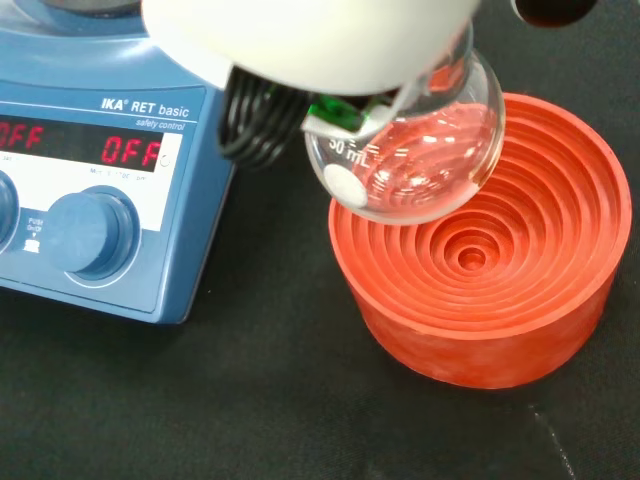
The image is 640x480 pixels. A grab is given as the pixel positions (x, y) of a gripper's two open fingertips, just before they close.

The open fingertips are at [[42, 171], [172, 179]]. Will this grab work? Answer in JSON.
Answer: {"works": false, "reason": "misses"}

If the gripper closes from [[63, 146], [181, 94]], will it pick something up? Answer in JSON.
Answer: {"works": false, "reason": "misses"}

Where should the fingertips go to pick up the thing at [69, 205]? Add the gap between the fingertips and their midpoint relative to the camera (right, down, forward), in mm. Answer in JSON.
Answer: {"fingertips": [[59, 300], [114, 169]], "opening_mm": 55, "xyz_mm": [-91, -3, 240]}

